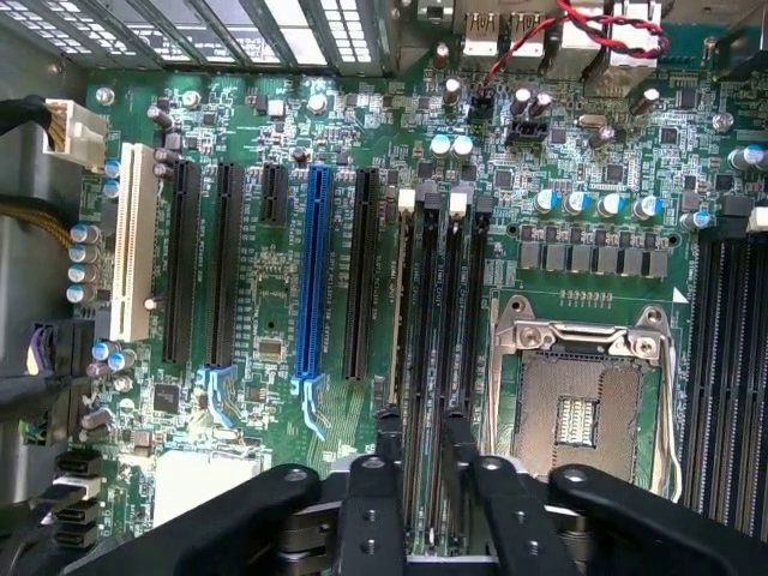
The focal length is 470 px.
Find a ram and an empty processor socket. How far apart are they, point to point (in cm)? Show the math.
Ram: at (401, 311), depth ~ 20.5 cm
Empty processor socket: at (582, 407), depth ~ 20.0 cm
Gap in the image plane ~ 8.7 cm
Depth gap = 20.5 - 20.0 = 0.5 cm
Total distance = sqrt(gap in the image plane**2 + depth gap**2) = sqrt(8.7**2 + 0.5**2) = 8.7 cm
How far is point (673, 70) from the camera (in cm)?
19.8
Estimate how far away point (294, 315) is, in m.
0.213
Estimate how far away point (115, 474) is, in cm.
22.1
